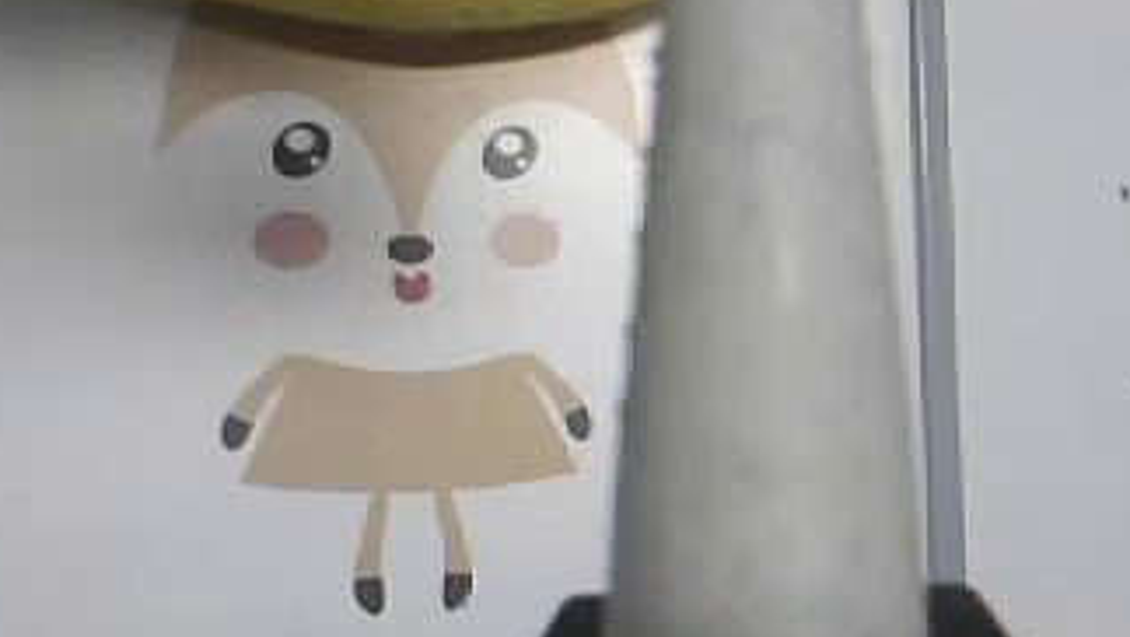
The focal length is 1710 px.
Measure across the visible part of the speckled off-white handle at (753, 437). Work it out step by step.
True size ≈ 1.7 cm
Endpoints: (624, 437), (911, 437)
Apparent size = 911 − 624 = 287 px
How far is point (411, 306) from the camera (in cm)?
32.4
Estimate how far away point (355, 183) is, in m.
0.323
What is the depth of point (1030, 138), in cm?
35.7
